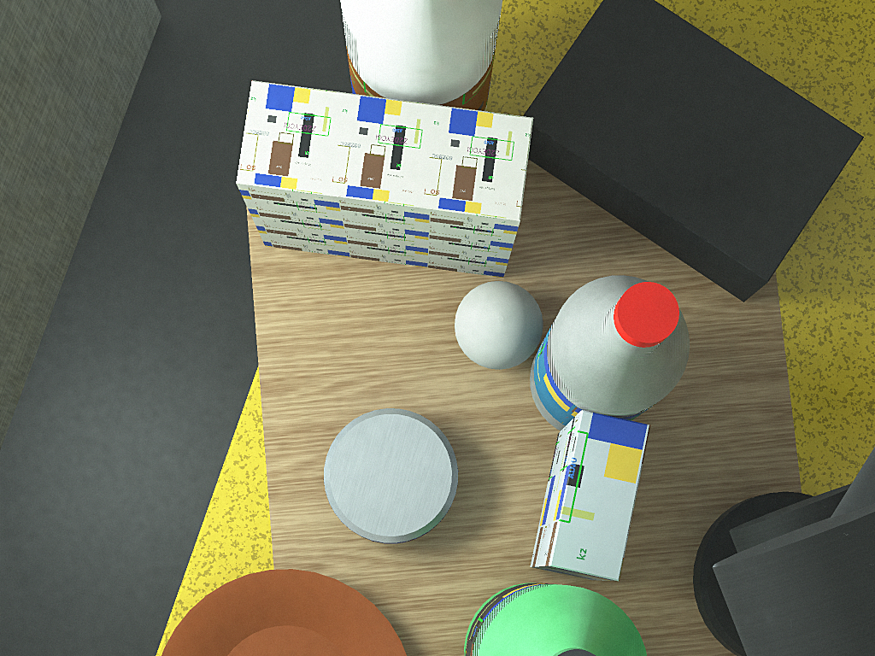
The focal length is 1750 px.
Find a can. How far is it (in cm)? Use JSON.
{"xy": [390, 476], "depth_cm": 109.8}
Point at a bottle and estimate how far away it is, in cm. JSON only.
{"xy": [610, 351], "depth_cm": 90.7}
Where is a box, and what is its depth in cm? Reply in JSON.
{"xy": [590, 497], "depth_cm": 96.7}
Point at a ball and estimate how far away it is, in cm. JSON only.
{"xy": [498, 325], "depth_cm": 109.1}
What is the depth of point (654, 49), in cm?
109.1
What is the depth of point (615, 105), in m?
1.09
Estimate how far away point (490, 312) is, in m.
1.09
